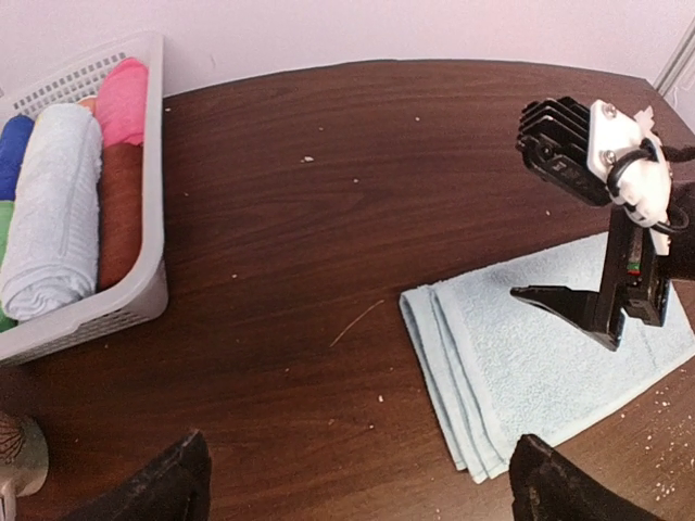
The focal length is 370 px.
Depth of the surface at [373, 312] from the viewer?
A) 283 mm
B) 441 mm
A)
Depth of the surface at [328, 419] from the viewer?
A) 122 mm
B) 244 mm
B)
Depth of the surface at [368, 423] from the viewer?
A) 173 mm
B) 88 mm
C) 123 mm
D) 244 mm
D)
Depth of the surface at [558, 194] from the viewer?
A) 172 mm
B) 352 mm
C) 84 mm
D) 41 mm
B)
Depth of the surface at [406, 214] from the viewer?
A) 174 mm
B) 327 mm
B)
